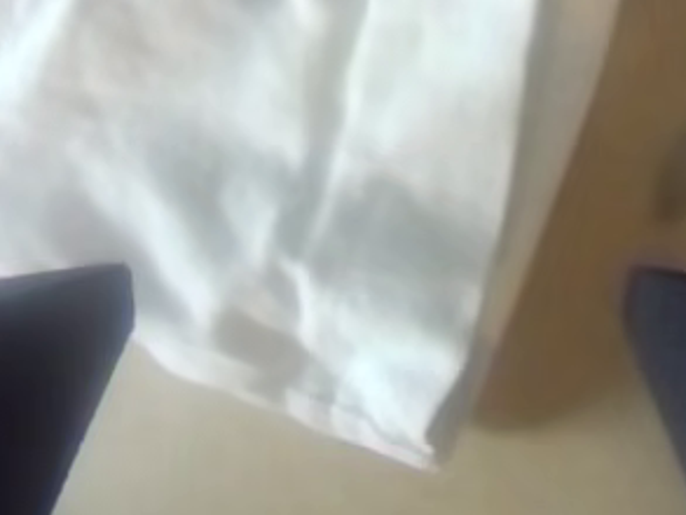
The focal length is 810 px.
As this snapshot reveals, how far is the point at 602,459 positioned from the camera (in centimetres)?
14.2

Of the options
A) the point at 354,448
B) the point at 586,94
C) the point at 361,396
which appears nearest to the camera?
the point at 586,94

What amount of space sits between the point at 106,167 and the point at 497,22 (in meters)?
0.07

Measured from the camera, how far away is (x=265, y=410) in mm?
169

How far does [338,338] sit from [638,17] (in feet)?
0.22

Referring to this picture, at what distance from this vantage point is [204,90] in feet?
0.42

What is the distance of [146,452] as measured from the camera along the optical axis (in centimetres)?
19.3

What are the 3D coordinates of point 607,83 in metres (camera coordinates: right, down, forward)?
(0.039, -0.025, 0.113)

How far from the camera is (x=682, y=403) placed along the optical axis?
0.09m

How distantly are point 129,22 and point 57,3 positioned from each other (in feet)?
0.06

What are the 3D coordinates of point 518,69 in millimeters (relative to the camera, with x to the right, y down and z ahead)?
(24, -26, 107)

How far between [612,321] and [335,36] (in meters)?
0.07

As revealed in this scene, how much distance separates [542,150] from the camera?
4.53 inches

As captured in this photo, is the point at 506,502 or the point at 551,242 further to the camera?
the point at 506,502

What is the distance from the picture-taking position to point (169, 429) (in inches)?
7.30

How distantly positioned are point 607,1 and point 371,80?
0.122ft

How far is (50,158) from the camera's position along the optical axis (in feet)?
0.47

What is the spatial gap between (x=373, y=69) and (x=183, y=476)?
0.390 ft

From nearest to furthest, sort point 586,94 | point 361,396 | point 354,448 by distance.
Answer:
point 586,94 → point 361,396 → point 354,448

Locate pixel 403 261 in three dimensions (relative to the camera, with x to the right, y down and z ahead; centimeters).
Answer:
(0.9, 0.1, 12.1)

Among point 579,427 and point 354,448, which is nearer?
point 579,427

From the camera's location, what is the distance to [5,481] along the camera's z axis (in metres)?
0.08

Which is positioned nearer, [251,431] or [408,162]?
[408,162]
